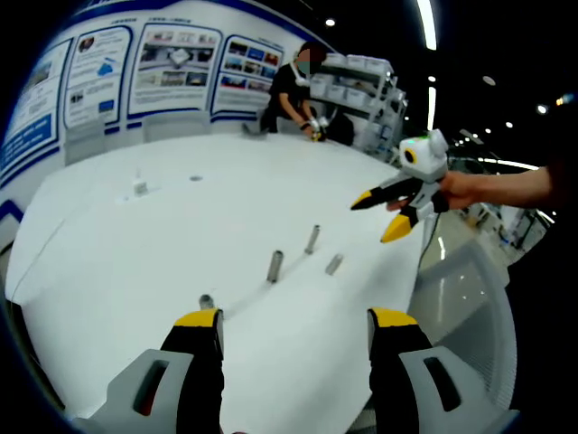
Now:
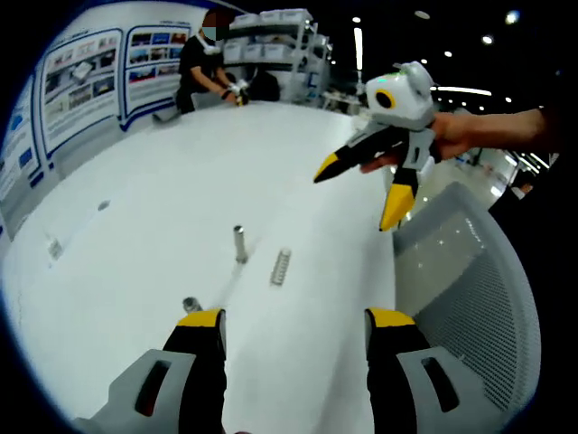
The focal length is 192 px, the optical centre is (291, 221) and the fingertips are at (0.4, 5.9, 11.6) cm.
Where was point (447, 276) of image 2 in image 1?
[453, 319]
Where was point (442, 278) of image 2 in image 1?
[448, 321]
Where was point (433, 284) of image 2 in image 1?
[441, 325]
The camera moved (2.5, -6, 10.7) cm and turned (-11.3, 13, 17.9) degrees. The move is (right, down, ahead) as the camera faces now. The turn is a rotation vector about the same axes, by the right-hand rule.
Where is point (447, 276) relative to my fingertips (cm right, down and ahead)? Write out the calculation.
Same point in image 1: (453, 319)
Lens distortion: too large to triangulate
Estimated depth ≈ 20.9 cm
Right of the camera ≈ 23.3 cm
Down from the camera ≈ 8.2 cm
From the fingertips = (right, down, depth) − fingertips = (23.3, 8.2, 20.9) − (0.4, 5.9, 11.6) = (22.9, 2.3, 9.3) cm
Is that point where the fingertips would close? no
